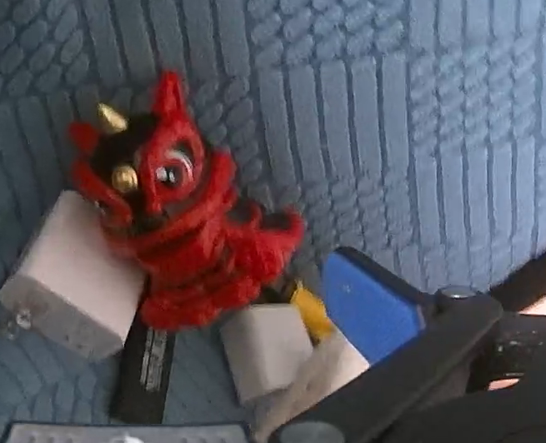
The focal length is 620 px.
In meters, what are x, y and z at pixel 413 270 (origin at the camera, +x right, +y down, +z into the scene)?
(0.073, 0.026, 0.321)

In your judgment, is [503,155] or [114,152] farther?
[503,155]

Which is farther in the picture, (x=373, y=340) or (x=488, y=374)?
(x=373, y=340)

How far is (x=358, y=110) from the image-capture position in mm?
245

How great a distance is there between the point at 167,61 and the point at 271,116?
48 millimetres

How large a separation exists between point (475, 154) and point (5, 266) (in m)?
0.202

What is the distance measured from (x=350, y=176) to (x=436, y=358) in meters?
0.188

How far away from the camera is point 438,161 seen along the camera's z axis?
0.272 meters

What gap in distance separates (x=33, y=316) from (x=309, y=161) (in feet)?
0.412

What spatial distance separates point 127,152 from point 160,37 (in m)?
0.042

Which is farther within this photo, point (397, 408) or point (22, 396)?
point (22, 396)

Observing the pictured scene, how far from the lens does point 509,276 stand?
1.112 ft

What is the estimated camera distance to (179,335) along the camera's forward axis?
0.918 feet

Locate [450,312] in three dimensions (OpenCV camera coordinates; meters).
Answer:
(0.030, 0.016, 0.100)

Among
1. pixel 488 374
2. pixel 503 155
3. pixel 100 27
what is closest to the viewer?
pixel 488 374

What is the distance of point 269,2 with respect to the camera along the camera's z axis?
0.205m

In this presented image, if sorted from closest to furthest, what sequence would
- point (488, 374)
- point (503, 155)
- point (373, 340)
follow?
point (488, 374)
point (373, 340)
point (503, 155)

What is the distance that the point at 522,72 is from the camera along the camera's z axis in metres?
0.244

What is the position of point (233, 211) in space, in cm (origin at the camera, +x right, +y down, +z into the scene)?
(-1.5, -0.4, 23.6)

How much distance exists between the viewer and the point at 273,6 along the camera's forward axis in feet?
0.677

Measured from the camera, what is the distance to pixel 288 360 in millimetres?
287

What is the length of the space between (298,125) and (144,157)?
0.221ft

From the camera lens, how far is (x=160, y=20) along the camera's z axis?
0.655ft
